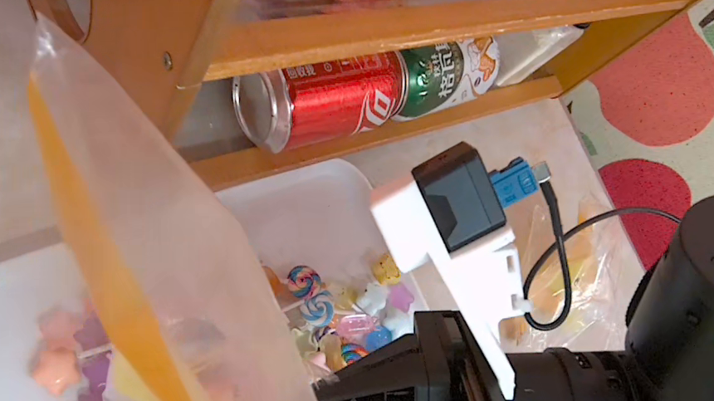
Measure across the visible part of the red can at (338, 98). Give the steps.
True span ≈ 12.3 cm
Edge pixels: (238, 118), (405, 85)
Span in pixels = sqrt((405 - 238)^2 + (118 - 85)^2) = 170 px
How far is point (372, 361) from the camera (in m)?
0.254
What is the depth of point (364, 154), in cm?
47.0
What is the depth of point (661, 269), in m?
0.212
